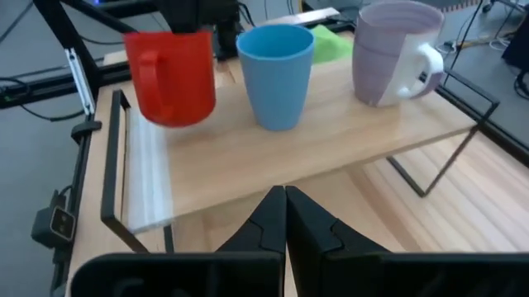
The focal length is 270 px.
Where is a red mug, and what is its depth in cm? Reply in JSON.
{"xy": [169, 57], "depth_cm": 24.4}
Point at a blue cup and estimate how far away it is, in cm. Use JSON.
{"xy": [274, 45], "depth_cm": 29.7}
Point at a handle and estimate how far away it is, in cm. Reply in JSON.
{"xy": [426, 50], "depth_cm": 26.2}
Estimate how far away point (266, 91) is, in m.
0.271
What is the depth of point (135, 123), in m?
0.352
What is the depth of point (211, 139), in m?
0.324
